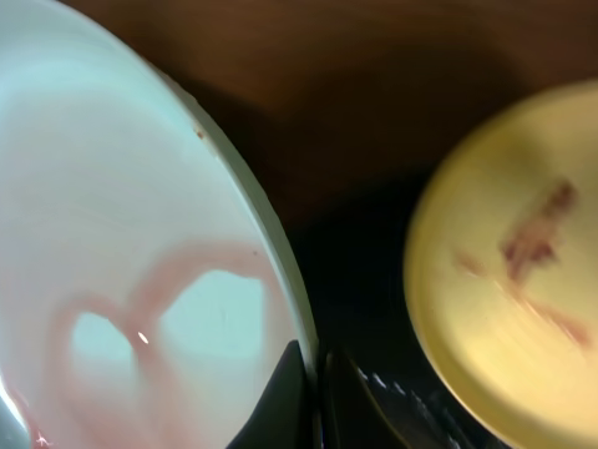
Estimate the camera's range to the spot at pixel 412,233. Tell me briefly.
Maybe 9.1 in.
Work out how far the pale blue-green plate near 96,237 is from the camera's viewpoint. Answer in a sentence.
The pale blue-green plate near 96,237 sits about 5.5 in away.
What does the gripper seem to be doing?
Gripping a dish by its rim
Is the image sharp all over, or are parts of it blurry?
Parts are blurry
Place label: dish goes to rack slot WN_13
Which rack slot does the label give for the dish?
WN_13
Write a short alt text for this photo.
A gripper at the rim of a pale dish with reddish smears, with a yellow dish to the right.
